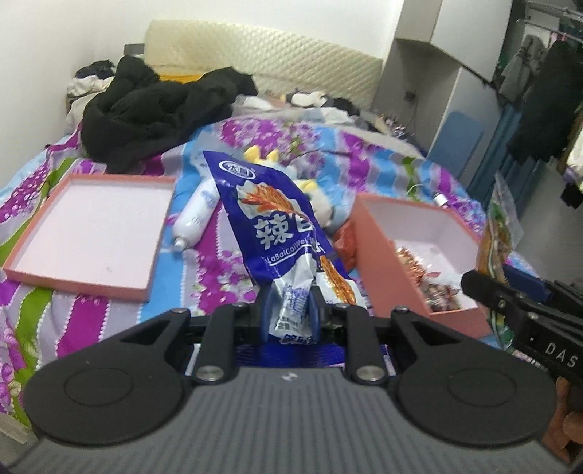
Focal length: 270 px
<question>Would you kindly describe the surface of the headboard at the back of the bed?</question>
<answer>It is cream-coloured with a quilted texture.</answer>
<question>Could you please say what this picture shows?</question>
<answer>A black gripper holds up a crumpled blue item with white and reddish markings over a bed with a colourful patterned cover, where an open pink box, a shallow pink lid, a white bottle and dark clothing are lying.</answer>
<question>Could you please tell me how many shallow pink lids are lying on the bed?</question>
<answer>Just one.</answer>
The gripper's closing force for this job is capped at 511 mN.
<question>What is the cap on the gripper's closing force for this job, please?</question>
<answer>The closing force is capped at 511 mN.</answer>
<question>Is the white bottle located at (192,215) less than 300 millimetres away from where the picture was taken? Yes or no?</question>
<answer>no</answer>
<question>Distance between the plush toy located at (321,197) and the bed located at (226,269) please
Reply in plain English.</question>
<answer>~259 millimetres</answer>
